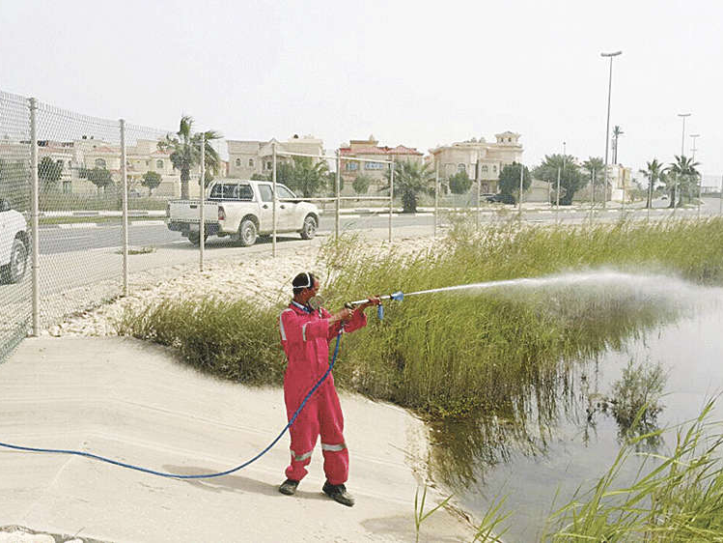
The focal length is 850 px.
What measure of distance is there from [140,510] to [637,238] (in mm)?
16658

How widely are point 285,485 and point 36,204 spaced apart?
467 cm

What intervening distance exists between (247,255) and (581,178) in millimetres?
26034

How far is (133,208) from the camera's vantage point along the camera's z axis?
1353 cm

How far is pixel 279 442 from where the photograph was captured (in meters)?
7.70

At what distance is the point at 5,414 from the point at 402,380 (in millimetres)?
5269

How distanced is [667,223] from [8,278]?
17826 mm

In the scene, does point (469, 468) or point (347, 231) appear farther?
point (347, 231)

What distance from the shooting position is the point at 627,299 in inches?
664

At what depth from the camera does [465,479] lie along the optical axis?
28.2 ft

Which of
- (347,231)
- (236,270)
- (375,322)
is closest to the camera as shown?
(375,322)

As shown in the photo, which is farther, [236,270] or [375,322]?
[236,270]

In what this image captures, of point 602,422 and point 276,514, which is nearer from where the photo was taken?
point 276,514

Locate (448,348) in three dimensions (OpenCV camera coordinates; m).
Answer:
(1.15, 1.01, 11.17)

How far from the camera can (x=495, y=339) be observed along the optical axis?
12.0m

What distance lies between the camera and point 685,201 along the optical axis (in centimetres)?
3712

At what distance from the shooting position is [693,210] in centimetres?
3071

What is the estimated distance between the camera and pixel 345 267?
12766 millimetres

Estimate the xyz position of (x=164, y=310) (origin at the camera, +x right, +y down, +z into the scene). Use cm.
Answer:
(-221, 44, 966)

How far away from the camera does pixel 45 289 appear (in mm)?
9769

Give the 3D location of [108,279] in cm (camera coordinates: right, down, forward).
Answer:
(-359, 12, 1230)

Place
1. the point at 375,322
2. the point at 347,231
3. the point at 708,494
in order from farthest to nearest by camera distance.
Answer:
the point at 347,231 > the point at 375,322 > the point at 708,494

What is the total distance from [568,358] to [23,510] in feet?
31.0
